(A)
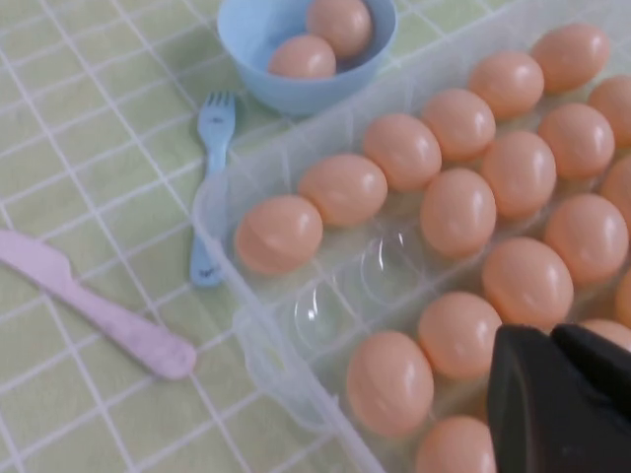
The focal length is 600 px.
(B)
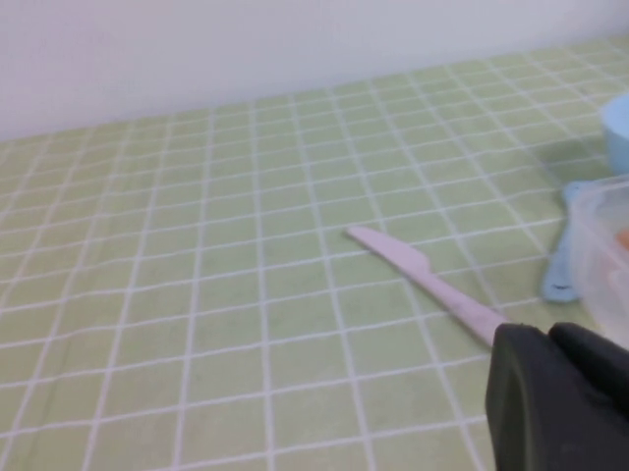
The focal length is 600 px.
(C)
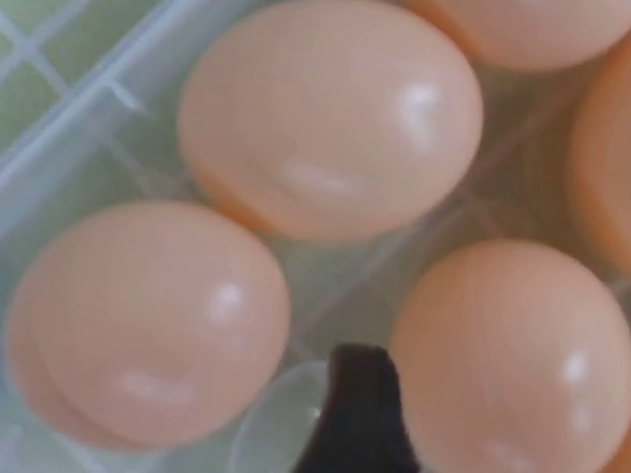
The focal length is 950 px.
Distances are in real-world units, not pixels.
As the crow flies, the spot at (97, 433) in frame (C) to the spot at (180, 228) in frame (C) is 3.6 cm.
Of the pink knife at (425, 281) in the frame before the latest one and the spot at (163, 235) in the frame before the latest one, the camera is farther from the spot at (163, 235) in the frame before the latest one.
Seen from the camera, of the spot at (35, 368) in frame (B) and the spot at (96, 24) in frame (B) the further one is the spot at (96, 24) in frame (B).
